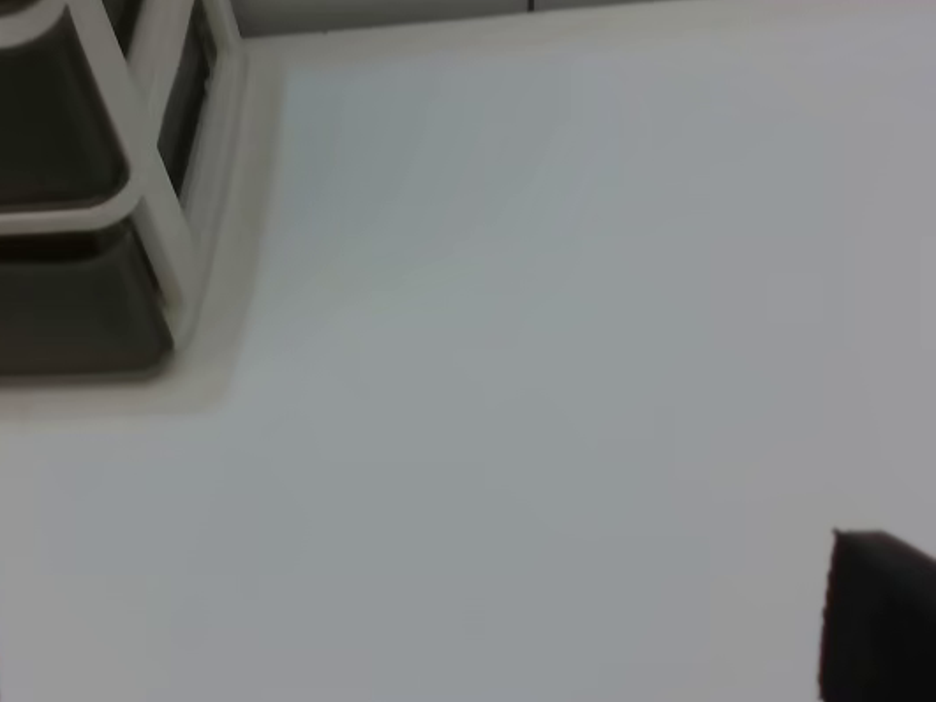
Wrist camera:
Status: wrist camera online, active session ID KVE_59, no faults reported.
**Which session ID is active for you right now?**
The active session ID is KVE_59.

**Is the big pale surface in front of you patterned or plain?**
plain

**For the spot at (4, 323), what's the left/right correction for the gripper?**
Left: 0.153m.

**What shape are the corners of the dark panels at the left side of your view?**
rounded

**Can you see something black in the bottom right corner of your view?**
Yes, there is something black in the bottom right corner.

